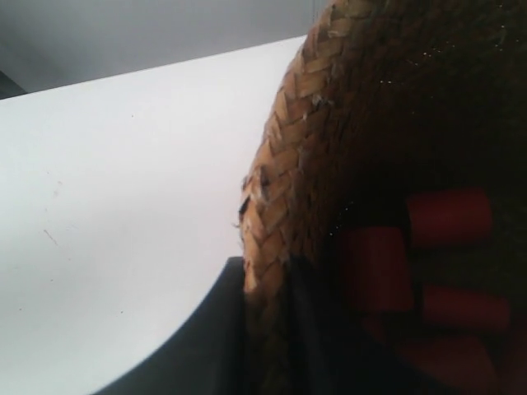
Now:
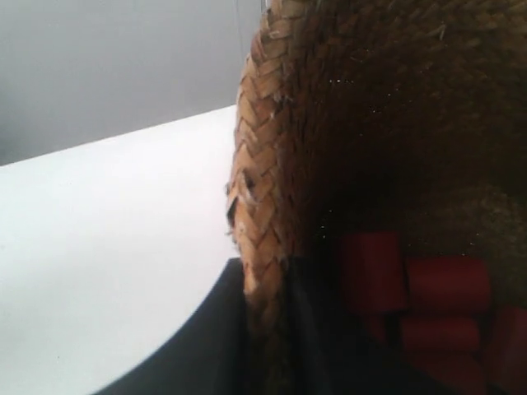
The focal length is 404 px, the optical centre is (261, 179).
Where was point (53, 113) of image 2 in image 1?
[106, 13]
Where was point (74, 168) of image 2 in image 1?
[137, 90]
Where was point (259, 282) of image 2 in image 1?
moved
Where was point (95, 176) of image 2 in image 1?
[161, 103]
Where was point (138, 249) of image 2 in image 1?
[210, 195]
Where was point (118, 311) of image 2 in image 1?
[187, 263]
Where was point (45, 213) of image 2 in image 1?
[107, 141]
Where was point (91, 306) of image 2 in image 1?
[158, 254]
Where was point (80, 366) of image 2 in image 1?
[147, 318]
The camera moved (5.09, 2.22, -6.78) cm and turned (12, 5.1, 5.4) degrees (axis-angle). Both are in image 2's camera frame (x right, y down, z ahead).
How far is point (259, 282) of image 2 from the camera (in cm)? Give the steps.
In image 1: it moved, so can't triangulate
Depth: about 9.1 cm
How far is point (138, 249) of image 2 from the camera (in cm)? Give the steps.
In image 1: (210, 195)
Lens distortion: small
Corrected for the turn = (210, 195) rotated by (-12, -5.1, -5.4) degrees = (177, 289)
Shift in y = 289 - 249 = 40 px
Pixels from centre = 289 - 179 = 110 px
Depth = (focal length * move down - pixels from centre * move ahead) / shift = (404 * 2.22 - 110 * (-6.78)) / 40 = (896.88 - (-745.8)) / 40 = 1642.68 / 40 = 41.1 cm
